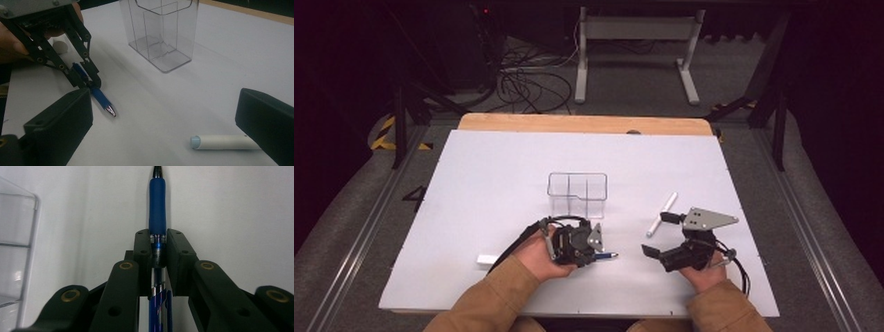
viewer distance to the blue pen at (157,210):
3.8in
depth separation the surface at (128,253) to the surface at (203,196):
0.9in
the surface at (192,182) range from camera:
4.5in
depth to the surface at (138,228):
4.5in
